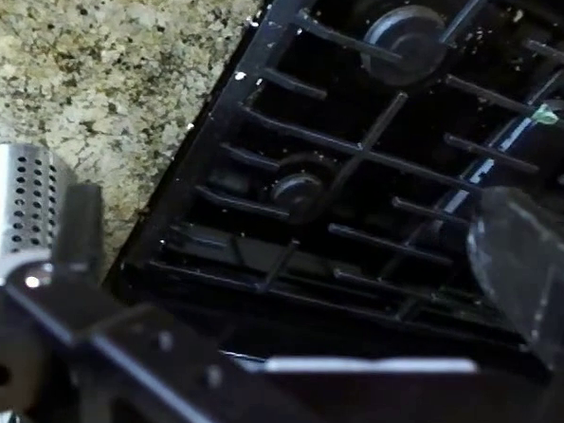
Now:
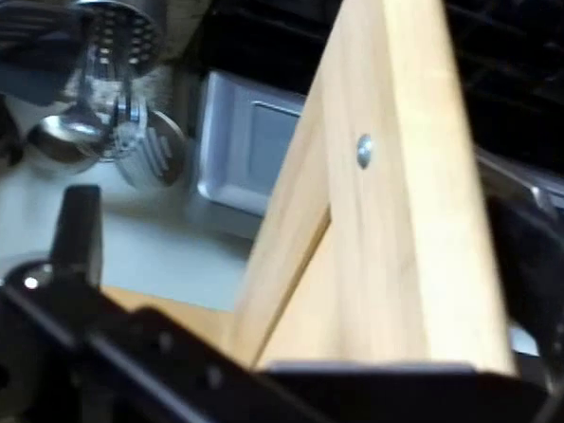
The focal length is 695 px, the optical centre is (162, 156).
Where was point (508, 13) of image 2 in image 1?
[431, 241]
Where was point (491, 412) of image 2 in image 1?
on the gripper
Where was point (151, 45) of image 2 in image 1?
hidden
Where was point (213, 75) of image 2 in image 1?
hidden
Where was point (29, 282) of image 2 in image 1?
on the gripper
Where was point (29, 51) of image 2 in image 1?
out of view
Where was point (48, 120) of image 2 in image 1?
out of view
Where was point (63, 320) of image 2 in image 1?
on the gripper
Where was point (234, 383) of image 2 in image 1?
on the gripper
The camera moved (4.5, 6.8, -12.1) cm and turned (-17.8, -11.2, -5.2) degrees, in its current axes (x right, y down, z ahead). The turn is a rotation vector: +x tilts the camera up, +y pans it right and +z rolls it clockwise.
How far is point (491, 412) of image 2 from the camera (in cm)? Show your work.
Same point in image 1: it moves with the camera, so can't triangulate
Depth ≈ 8.8 cm
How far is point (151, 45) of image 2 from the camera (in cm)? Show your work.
Same point in image 1: hidden, so can't triangulate
Depth ≈ 72.4 cm
